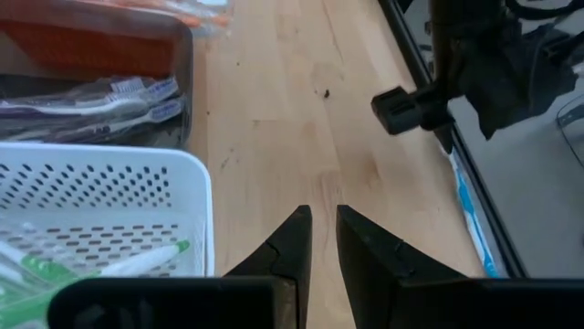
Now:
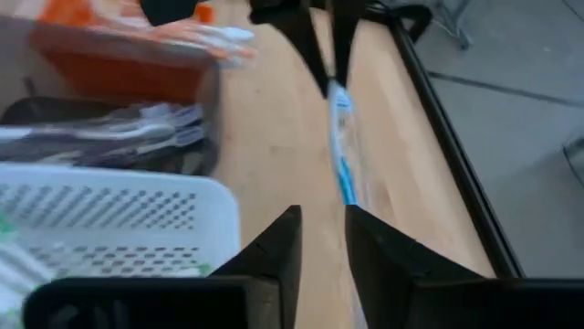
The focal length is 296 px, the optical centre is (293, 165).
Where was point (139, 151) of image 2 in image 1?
[111, 128]
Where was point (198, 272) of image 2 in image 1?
[178, 250]
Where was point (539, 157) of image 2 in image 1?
[533, 129]
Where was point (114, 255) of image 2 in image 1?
[90, 235]
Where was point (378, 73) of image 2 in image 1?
[365, 42]
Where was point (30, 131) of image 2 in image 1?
out of view
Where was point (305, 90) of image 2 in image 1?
[288, 62]
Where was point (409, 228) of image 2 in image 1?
[396, 199]
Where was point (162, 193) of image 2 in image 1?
[132, 168]
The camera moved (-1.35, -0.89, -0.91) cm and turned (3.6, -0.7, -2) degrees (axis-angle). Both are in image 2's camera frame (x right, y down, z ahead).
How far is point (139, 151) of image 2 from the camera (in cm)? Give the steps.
Match in image 1: (111, 128)
Lens distortion: small
Without the rotation = (111, 128) rotated by (-3.6, 0.7, 2) degrees = (118, 141)
Parallax in x = 118 - 139 = -21 px
Pixels from centre = 118 - 293 = -175 px
Depth = (focal length * move right - pixels from centre * move ahead) / parallax = (296 * (-1.35) - (-175) * (-0.91)) / (-21) = (-399.6 - 159.25) / (-21) = -558.85 / (-21) = 26.6 cm
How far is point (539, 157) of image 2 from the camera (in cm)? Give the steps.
Match in image 1: (533, 129)
Lens distortion: small
Without the rotation = (533, 129) rotated by (-3.6, 0.7, 2) degrees = (539, 156)
Parallax in y = 156 - 157 = -1 px, too small to triangulate
Depth by eye: about 197.3 cm
